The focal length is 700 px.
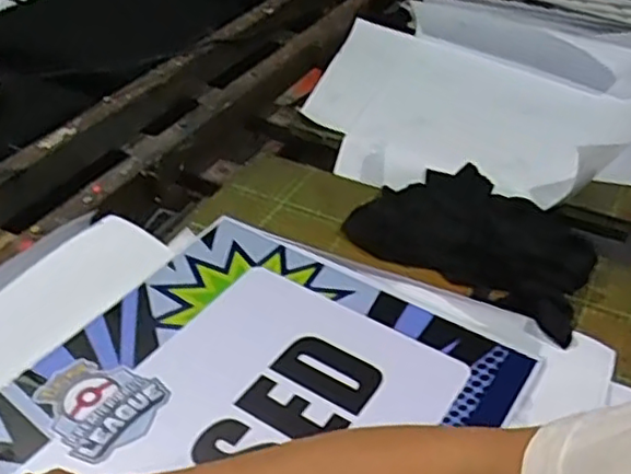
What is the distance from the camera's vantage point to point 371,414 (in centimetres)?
67.1

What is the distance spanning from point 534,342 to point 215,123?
0.630 meters

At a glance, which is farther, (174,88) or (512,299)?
(174,88)

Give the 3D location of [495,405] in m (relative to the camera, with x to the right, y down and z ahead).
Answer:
(0.179, 0.168, 0.691)

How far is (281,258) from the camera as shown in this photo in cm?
84.8

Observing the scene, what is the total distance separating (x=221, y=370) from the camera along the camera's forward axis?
711 millimetres

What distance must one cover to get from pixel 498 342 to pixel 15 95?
33.58 inches

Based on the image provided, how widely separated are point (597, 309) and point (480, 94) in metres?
0.720

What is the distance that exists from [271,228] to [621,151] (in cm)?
50.4

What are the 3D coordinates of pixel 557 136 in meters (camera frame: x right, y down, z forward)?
(0.496, -0.206, 1.439)

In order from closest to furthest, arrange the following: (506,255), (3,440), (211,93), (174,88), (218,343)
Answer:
1. (3,440)
2. (218,343)
3. (506,255)
4. (174,88)
5. (211,93)

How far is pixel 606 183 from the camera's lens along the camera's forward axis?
3.317 ft

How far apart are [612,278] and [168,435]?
1.809 ft

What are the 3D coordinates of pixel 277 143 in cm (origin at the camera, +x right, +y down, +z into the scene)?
(-6.3, -15.3, 115.4)

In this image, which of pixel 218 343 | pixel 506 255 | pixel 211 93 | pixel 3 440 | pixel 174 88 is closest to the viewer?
pixel 3 440

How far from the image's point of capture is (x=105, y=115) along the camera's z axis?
1.045 metres

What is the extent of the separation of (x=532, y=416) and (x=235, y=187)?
0.508 metres

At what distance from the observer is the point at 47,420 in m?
0.653

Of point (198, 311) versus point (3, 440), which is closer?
point (3, 440)

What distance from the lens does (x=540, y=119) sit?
55.72 inches

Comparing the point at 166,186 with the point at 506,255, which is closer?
the point at 506,255

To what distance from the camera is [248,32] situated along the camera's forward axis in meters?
1.366

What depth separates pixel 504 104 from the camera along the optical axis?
1.424 m
